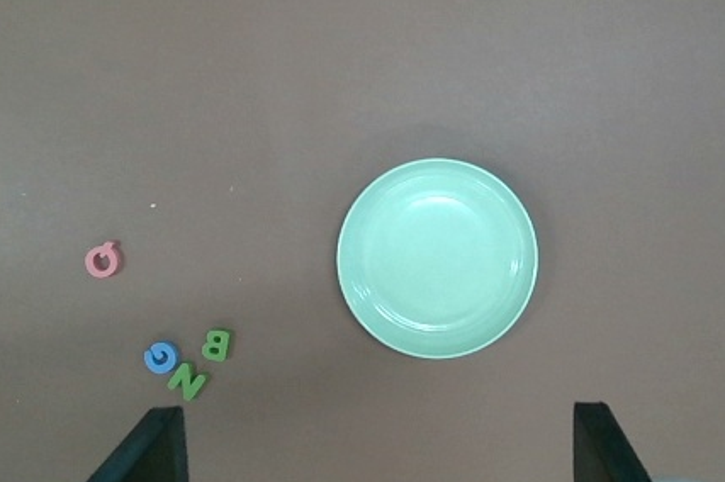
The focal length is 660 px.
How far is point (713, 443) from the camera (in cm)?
67.3
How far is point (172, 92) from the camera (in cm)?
67.2
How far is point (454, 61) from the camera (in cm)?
67.2
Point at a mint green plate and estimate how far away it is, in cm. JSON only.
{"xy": [437, 252], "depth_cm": 67.0}
